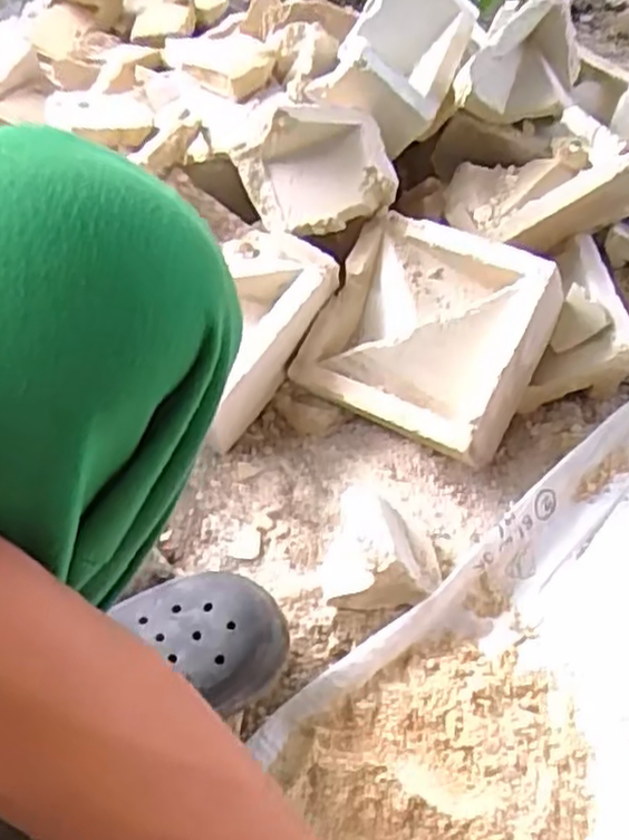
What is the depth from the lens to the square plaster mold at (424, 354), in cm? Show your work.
Edges: (330, 298), (527, 387)
Actual size across the view: about 21.7 cm
Apparent size = sqrt((527 - 330)^2 + (387 - 298)^2) = 216 px
Focal length: about 790 px
Distance = focal length * actual size / apparent size = 790 * 21.7 / 216 = 79.4 cm
